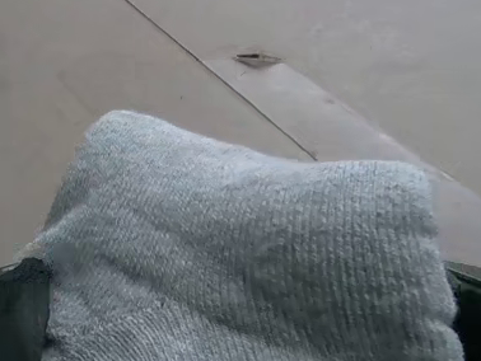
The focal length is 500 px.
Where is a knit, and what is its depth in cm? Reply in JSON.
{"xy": [253, 356], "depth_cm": 8.0}
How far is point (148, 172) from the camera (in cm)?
10.5
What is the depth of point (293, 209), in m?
0.08
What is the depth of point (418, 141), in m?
0.14
